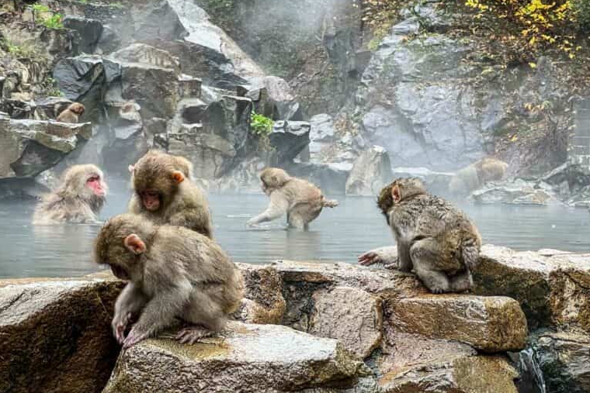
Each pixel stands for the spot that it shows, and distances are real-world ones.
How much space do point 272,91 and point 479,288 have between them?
47.6 feet

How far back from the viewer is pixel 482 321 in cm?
394

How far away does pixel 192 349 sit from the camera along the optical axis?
9.25 ft

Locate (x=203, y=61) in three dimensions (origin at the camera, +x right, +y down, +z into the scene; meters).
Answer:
(-1.98, -2.90, 17.30)

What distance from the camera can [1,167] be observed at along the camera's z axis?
34.9ft

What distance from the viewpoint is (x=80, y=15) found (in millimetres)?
16436

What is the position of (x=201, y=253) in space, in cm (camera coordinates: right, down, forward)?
(-36, 22, 308)

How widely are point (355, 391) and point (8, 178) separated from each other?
29.9 ft

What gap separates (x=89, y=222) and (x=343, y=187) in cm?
783

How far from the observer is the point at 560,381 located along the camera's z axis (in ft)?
14.2

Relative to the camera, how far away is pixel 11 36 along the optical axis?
1424 centimetres

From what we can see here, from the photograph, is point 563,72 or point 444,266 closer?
point 444,266

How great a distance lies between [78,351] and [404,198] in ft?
7.14

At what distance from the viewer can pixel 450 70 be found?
772 inches

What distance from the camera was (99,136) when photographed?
13.8 meters

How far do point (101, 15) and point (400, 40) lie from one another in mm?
7633

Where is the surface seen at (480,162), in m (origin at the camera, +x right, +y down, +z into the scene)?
(3.63, -0.67, 15.82)

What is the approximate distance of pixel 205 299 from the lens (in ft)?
9.85

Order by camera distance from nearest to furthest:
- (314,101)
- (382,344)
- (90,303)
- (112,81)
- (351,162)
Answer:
(90,303) < (382,344) < (112,81) < (351,162) < (314,101)

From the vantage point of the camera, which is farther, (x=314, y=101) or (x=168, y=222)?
(x=314, y=101)

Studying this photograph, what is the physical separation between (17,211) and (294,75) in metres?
13.6

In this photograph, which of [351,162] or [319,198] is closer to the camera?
[319,198]

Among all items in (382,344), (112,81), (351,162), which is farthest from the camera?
(351,162)
